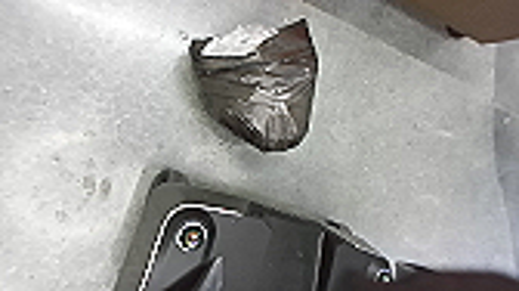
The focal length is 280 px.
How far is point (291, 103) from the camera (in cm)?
65.1
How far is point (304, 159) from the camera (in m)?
0.97
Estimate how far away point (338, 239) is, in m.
0.71
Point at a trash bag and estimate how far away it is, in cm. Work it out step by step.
Location: (257, 85)
Edges: (206, 102), (312, 81)
Span in pixels = sqrt((312 - 206)^2 + (102 - 81)^2) = 108 px
Real span: about 25.8 cm
Depth = focal length * real span / span in pixels = 280 * 25.8 / 108 = 66.9 cm
